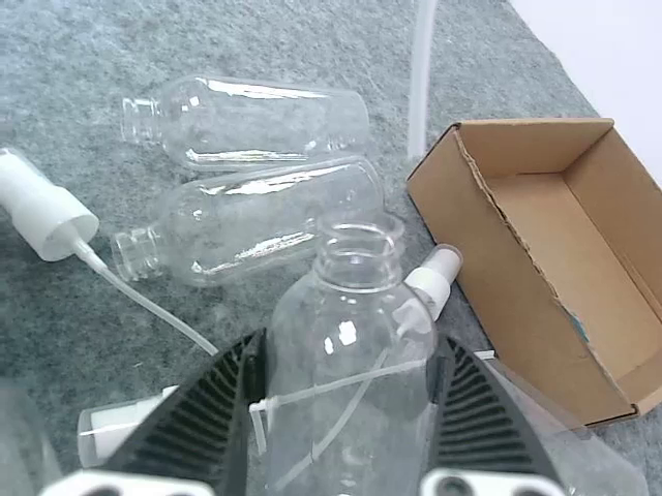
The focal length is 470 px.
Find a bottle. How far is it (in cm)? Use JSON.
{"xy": [214, 123], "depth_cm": 25.1}
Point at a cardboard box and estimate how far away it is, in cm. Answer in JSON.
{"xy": [548, 204], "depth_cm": 33.9}
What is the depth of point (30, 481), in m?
0.15
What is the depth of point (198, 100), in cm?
25.4
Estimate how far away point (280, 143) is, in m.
0.26
